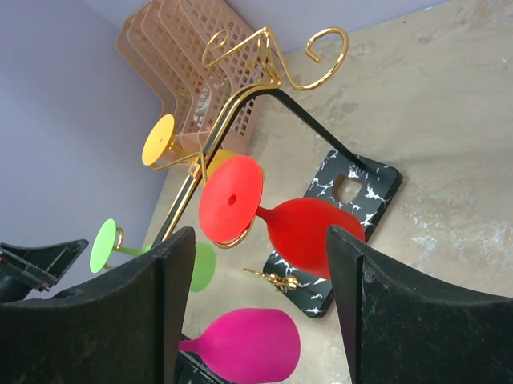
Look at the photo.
**Question:** The arm must reach the yellow disc seen at (161, 138), starting from the gold curl seen at (264, 54); which direction across the image is that, left or right?
**Answer:** left

**Question:** If the yellow disc seen at (161, 138) tows the gold curl seen at (264, 54) behind it, which way is the pair heading in the image, left or right?
**Answer:** left

